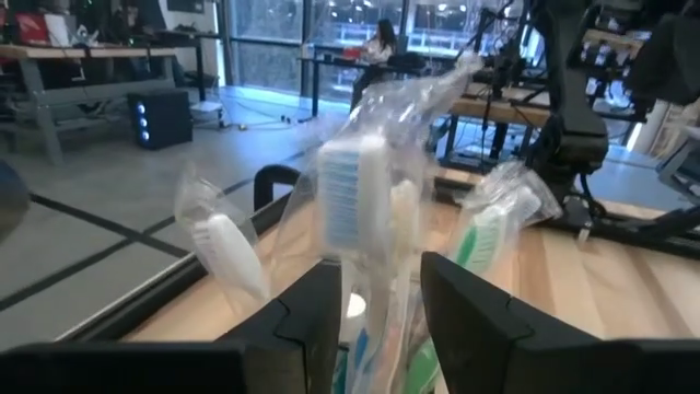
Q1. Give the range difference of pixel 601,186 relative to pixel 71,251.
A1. ~1.3 m

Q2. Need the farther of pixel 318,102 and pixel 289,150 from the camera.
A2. Pixel 318,102

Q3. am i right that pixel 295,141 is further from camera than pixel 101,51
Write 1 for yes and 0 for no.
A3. 1

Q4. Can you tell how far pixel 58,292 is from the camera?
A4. ~1.5 m

